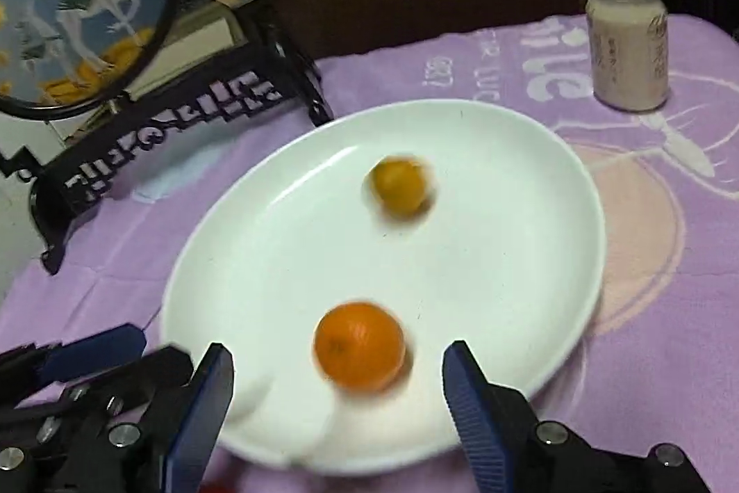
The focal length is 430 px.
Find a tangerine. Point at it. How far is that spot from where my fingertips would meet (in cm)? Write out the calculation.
Where the fingertips would meet: pixel (344, 360), depth ≈ 12.9 cm
Tangerine: pixel (360, 348), depth ≈ 17.2 cm
Ahead = object depth - fingertip depth = 17.2 - 12.9 = 4.3 cm
Right of the fingertips ≈ 0.7 cm
Down from the fingertips ≈ 0.7 cm
Straight-line distance = sqrt(ahead^2 + right^2 + down^2) = sqrt(4.3^2 + 0.7^2 + 0.7^2) = 4.4 cm
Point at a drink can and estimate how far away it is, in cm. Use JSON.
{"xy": [626, 15], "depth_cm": 20.9}
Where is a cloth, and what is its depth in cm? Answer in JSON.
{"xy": [699, 364], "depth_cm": 13.4}
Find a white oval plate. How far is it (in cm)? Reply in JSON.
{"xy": [499, 269], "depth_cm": 21.3}
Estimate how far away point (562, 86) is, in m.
0.310
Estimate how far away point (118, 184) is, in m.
0.481
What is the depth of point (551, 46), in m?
0.353
